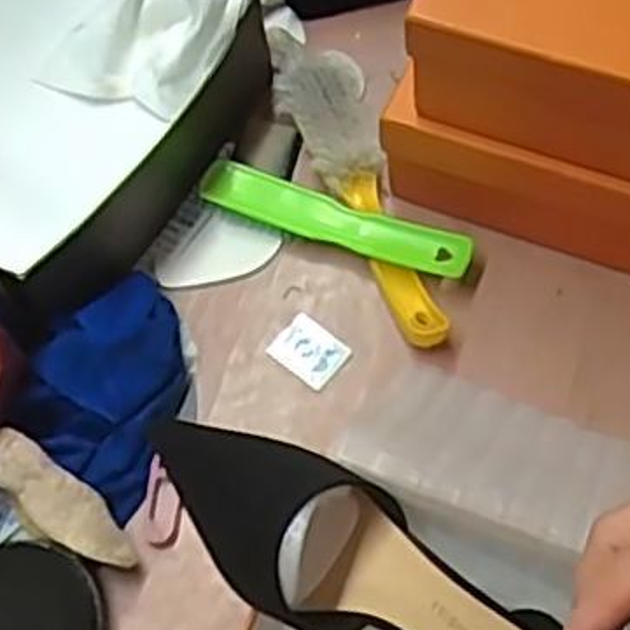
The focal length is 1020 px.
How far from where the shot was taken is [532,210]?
64.2 centimetres

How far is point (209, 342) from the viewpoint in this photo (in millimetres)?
665

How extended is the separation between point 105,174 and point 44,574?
257 millimetres

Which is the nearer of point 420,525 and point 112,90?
point 420,525

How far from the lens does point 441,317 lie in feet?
2.105

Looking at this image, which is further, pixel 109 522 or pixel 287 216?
pixel 287 216

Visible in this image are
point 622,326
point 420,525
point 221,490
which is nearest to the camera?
point 221,490

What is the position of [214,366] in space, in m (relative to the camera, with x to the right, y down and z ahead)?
(-0.064, 0.032, 0.660)

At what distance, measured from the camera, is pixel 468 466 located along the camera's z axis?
54.1cm

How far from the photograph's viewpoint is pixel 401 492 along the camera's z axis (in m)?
0.528

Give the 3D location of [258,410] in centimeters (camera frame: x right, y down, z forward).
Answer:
(-3.5, 5.9, 64.6)

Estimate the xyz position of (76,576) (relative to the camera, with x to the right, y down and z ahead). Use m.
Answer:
(-0.132, 0.144, 0.590)

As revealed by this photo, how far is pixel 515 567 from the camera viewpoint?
1.785ft

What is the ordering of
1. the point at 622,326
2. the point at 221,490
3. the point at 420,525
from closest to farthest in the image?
1. the point at 221,490
2. the point at 420,525
3. the point at 622,326

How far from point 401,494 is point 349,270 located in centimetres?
20.3

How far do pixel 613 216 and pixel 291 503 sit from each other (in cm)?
26.9

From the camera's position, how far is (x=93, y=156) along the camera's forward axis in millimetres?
688

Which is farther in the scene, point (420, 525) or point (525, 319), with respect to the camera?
point (525, 319)

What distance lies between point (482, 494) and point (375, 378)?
147 mm

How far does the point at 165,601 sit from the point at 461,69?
1.130 ft

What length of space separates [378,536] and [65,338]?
8.77 inches

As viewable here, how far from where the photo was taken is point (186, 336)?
0.668m

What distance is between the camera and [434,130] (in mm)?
619
